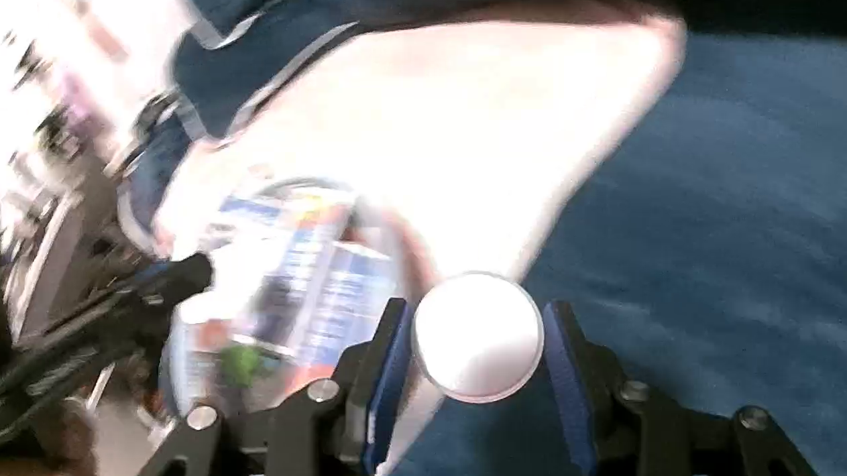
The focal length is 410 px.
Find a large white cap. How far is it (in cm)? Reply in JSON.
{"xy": [479, 333], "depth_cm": 11.9}
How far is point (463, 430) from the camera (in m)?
0.241
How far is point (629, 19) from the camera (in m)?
0.383
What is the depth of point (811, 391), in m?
0.162
